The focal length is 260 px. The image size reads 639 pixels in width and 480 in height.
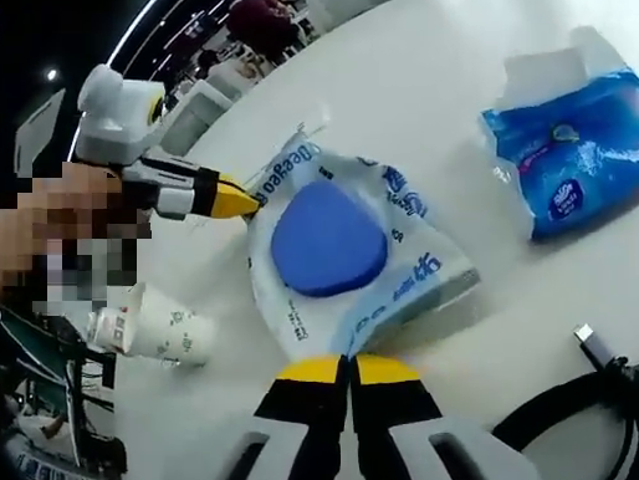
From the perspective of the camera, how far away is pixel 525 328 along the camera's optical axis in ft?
0.321

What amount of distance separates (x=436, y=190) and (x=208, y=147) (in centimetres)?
73.4

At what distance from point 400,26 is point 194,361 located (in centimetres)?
63.0

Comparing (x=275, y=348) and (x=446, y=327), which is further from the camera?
(x=275, y=348)

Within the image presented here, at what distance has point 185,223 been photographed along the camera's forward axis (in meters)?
0.485

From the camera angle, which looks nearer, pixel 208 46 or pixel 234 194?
pixel 234 194

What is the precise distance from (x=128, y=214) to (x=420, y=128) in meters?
0.267

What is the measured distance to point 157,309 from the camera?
0.201 meters

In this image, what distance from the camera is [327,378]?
0.088 metres

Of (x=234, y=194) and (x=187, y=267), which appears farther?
(x=187, y=267)

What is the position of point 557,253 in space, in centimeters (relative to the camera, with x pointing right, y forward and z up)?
(13.0, 10.0, -0.8)

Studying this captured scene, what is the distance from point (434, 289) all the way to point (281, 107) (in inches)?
18.37

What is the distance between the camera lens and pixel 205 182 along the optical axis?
213 millimetres

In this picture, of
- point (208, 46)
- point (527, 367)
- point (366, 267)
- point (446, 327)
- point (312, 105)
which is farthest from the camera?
point (208, 46)

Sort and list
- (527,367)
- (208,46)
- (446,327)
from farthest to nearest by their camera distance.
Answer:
(208,46) → (446,327) → (527,367)

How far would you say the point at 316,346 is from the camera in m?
0.148

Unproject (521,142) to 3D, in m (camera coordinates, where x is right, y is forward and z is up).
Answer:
(0.103, 0.099, 0.051)

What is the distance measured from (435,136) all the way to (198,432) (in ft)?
1.220

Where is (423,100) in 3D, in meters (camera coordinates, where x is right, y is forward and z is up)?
(0.102, 0.224, 0.142)

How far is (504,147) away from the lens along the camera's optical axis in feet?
0.338

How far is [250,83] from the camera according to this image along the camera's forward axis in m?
2.165

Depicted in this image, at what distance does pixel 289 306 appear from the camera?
0.177m

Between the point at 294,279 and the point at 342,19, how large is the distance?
0.899 meters
